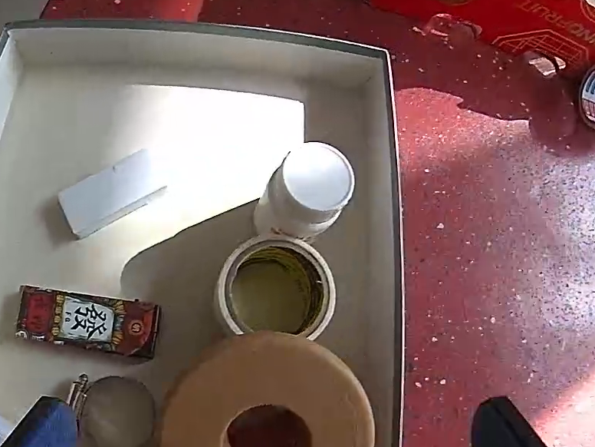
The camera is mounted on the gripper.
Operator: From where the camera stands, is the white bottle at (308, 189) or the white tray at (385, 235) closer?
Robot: white bottle
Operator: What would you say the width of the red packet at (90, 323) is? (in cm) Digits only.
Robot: 2.3
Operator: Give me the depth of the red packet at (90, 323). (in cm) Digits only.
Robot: 19.1
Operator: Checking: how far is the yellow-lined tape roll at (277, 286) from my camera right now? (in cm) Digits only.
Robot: 21.9
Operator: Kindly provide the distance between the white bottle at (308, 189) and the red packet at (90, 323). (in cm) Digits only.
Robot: 10.8
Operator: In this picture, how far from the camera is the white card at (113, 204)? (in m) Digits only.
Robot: 0.207
